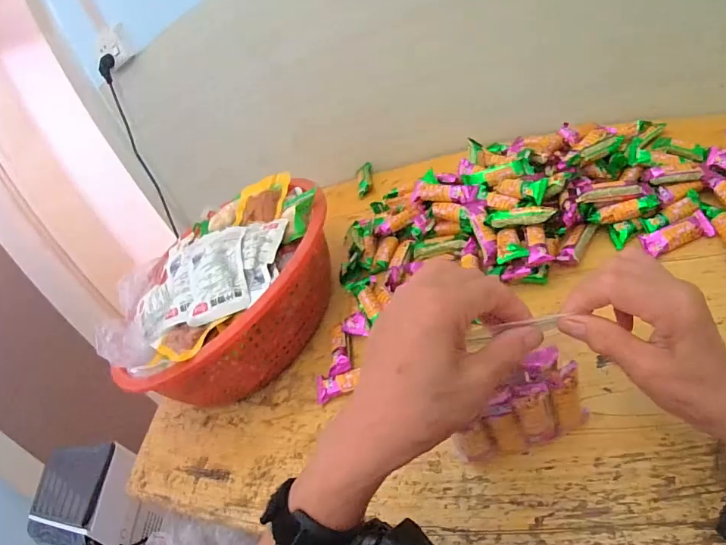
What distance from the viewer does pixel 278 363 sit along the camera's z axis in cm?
54.9

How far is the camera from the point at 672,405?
0.729ft

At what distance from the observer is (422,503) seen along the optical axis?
0.36m

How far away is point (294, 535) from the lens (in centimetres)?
22.7

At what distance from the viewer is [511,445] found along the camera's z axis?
0.33 m

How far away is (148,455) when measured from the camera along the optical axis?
60.1 cm

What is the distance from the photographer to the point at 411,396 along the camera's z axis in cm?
22.7

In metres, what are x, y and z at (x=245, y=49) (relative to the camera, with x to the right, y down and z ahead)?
(-0.237, -0.408, 0.781)

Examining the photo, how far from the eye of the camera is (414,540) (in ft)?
0.78

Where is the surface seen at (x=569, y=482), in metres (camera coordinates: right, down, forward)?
(0.155, 0.163, 0.309)

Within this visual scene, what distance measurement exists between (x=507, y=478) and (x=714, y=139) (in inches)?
23.47

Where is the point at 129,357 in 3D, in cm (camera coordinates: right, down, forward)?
(-29.2, 9.3, 51.6)

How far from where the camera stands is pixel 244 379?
0.52 metres

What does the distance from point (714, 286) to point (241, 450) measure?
552 millimetres
